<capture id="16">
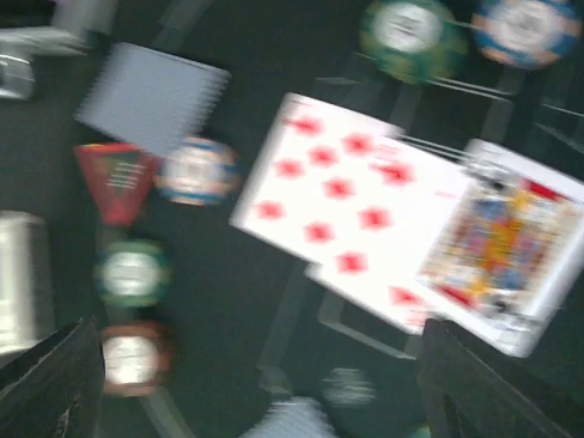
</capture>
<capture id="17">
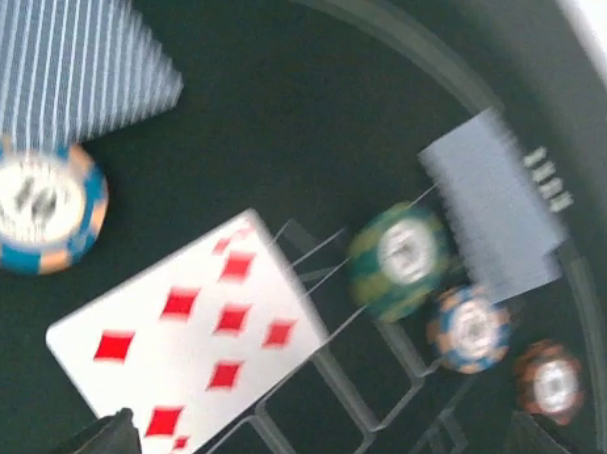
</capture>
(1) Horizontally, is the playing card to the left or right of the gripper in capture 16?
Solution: Right
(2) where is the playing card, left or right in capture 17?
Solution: Left
